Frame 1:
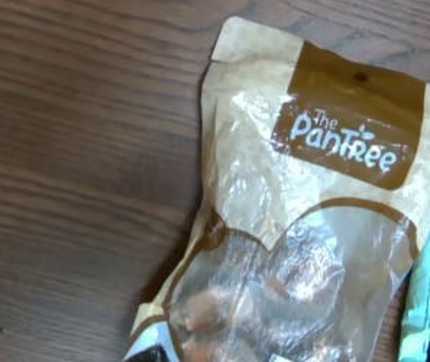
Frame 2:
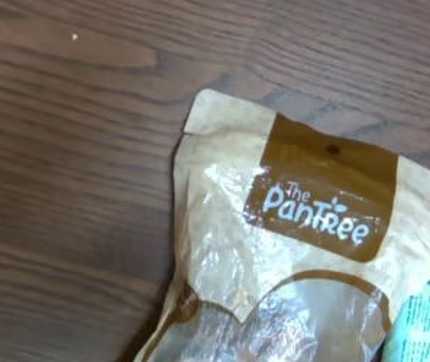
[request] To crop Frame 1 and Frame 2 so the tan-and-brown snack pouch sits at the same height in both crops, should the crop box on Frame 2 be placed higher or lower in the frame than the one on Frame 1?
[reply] lower
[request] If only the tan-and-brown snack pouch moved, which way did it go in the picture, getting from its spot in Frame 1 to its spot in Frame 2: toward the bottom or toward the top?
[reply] toward the bottom
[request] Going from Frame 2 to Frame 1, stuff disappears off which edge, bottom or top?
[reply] top
